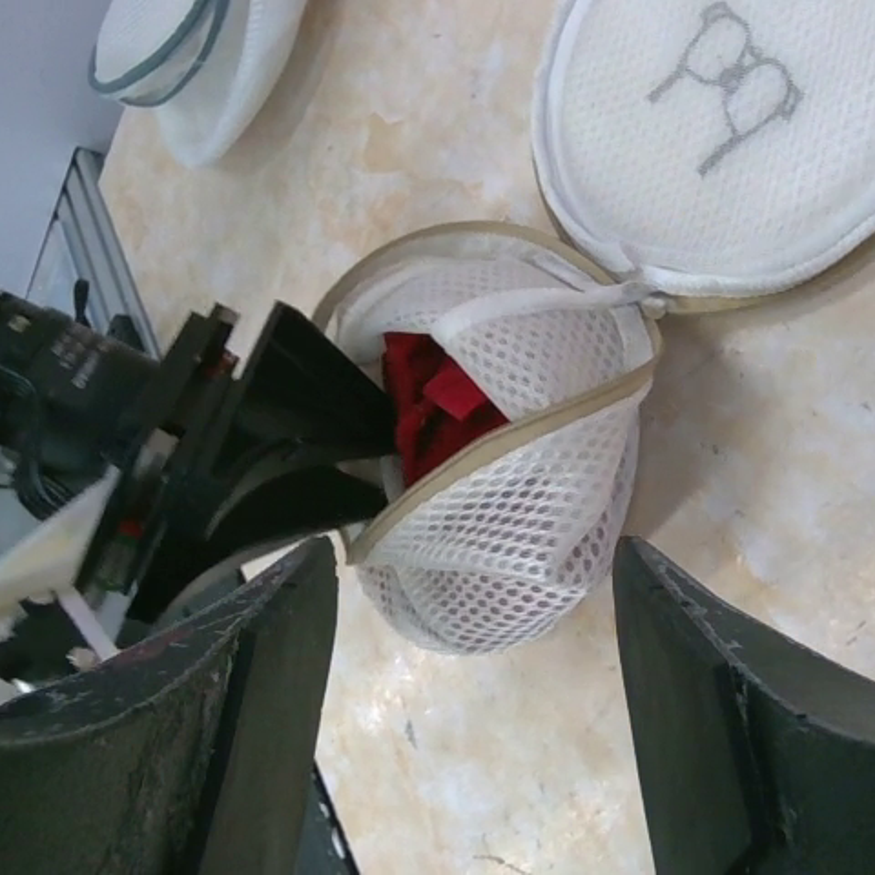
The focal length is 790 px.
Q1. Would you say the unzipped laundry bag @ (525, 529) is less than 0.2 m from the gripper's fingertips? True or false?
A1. True.

